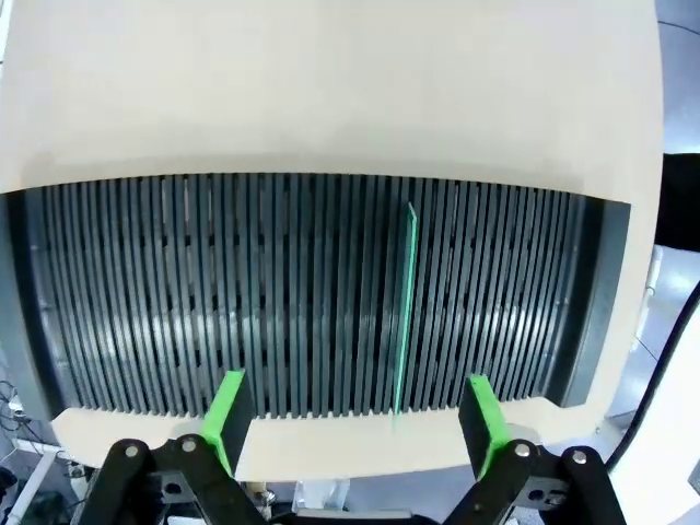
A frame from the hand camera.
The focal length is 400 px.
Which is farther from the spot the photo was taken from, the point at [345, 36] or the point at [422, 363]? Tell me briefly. The more distant is the point at [422, 363].
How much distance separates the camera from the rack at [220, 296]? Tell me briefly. Roughly 24.7 centimetres from the viewpoint.
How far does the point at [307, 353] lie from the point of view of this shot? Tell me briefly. It's about 27.3 centimetres away.
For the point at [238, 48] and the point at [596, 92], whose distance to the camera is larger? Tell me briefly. The point at [596, 92].
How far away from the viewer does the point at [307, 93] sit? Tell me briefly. Depth: 24.0 centimetres.
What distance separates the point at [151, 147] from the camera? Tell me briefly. Close to 23.4 centimetres.
